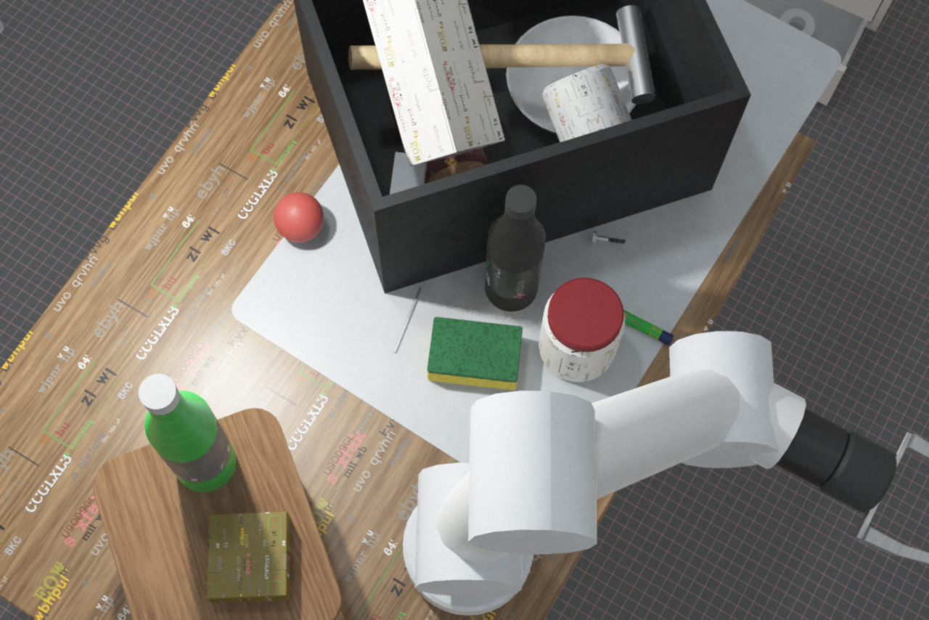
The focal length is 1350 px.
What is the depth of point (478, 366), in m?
1.455
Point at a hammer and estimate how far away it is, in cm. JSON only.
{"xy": [562, 55], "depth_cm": 148.7}
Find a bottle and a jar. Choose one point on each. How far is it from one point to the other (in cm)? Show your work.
Bottle: at (514, 253), depth ≈ 137.3 cm
Jar: at (581, 329), depth ≈ 139.1 cm
Offset in the image plane ≈ 10.5 cm
Depth offset = 139.1 − 137.3 = 1.8 cm
Straight-line distance = √(offset in the image plane² + depth offset²) = √(10.5² + 1.8²) = 10.7 cm
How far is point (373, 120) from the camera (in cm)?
159.6
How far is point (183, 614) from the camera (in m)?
1.263
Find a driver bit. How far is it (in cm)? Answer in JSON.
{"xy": [407, 320], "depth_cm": 150.7}
